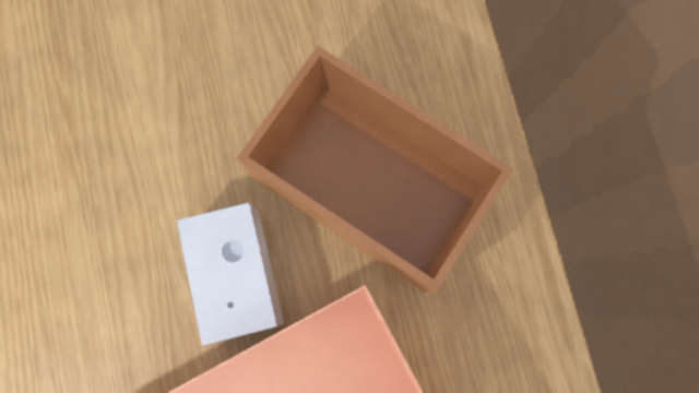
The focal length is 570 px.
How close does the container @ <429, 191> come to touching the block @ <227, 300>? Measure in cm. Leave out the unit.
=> 2.2
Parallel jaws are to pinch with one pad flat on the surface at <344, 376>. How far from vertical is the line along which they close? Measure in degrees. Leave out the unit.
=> 0
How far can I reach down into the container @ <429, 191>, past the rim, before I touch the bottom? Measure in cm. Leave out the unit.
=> 6.7
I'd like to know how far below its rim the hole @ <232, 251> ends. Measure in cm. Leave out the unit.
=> 0.8
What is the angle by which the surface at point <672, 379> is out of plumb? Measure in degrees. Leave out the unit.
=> 0
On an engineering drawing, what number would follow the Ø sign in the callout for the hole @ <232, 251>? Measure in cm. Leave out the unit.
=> 1.9
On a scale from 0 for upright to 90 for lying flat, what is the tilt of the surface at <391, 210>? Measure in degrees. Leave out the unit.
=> 90
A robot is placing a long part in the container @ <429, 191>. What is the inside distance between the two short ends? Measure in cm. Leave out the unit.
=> 18.0
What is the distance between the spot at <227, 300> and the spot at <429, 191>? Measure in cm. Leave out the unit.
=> 20.6
